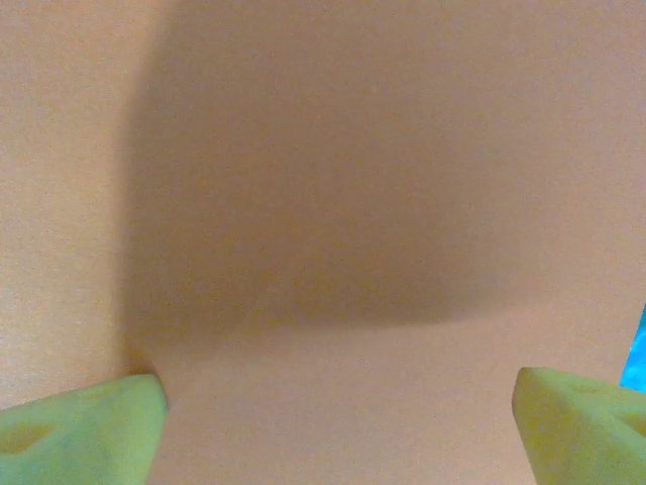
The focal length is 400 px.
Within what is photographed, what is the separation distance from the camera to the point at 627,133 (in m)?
0.106

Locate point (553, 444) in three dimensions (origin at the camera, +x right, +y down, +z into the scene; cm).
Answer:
(4.5, 4.0, 7.7)

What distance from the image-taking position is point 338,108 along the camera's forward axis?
85 millimetres

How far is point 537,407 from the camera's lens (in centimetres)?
8.3

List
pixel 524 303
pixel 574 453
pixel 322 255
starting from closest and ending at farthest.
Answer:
pixel 574 453, pixel 322 255, pixel 524 303

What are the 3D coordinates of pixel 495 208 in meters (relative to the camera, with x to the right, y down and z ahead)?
(0.043, -0.009, 0.102)

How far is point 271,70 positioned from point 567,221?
0.290 feet

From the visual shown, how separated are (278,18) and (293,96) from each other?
0.015 metres

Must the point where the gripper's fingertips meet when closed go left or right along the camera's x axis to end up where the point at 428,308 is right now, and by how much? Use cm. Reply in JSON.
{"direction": "right", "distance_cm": 2.5}

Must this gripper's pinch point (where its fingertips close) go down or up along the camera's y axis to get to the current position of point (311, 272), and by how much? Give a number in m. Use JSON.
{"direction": "up", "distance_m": 0.028}

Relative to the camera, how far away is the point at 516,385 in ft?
0.302

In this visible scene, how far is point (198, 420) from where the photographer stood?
97 mm

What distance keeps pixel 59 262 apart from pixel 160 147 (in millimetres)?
31

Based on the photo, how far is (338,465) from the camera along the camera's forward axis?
11.3 cm

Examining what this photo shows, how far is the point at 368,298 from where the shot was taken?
0.100 metres

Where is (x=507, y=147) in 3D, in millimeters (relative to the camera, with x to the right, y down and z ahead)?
(44, -24, 98)

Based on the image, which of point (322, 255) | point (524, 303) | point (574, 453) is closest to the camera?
point (574, 453)

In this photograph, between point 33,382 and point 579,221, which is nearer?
point 33,382

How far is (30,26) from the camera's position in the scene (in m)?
0.067

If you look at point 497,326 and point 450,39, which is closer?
point 450,39

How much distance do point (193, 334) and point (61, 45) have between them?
6.2cm

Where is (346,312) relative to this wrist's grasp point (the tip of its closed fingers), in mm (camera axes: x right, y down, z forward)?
(3, -18, 6)

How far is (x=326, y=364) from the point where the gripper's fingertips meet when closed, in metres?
0.010

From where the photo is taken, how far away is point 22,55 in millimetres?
68

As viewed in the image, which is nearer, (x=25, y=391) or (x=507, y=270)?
(x=25, y=391)

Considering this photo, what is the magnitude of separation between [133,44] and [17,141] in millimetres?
28
